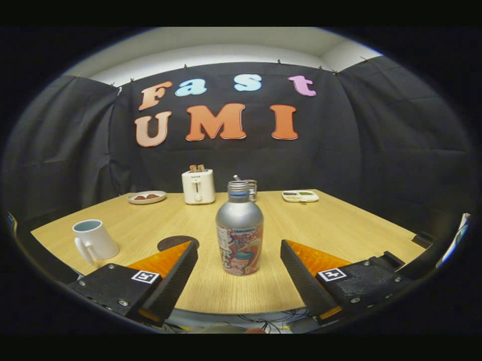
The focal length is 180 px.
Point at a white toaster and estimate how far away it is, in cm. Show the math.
Pixel: (198, 185)
Opposite edges: (182, 188), (214, 185)
Span in the image = sqrt((214 - 182)**2 + (188 - 185)**2) = 32 px
Physical span ~ 11.2 cm
Depth = focal length * physical span / span in the image = 180 * 11.2 / 32 = 63.0 cm
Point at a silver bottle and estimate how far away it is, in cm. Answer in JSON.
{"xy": [239, 231], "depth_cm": 17.3}
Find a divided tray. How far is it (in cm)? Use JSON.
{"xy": [300, 196], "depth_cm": 65.4}
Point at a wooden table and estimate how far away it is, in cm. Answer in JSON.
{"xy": [334, 226], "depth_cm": 34.8}
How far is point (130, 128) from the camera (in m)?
1.046
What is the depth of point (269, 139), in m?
0.906
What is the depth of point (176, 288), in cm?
7.5
